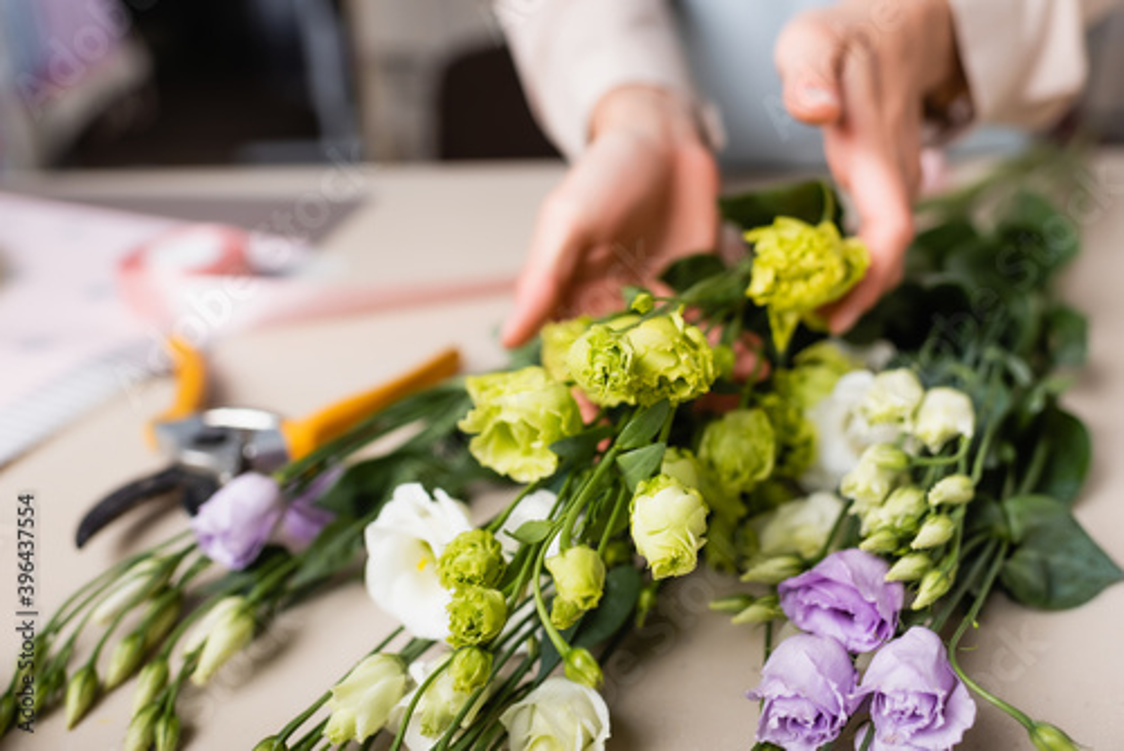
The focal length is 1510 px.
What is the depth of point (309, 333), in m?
0.817
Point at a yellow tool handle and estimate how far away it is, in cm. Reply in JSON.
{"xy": [365, 405], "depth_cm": 67.2}
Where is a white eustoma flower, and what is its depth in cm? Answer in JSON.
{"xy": [414, 558], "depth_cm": 54.8}
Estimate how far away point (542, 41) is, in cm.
84.3
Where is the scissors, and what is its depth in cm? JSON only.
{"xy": [239, 437], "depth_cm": 66.5}
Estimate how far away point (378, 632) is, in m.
0.596
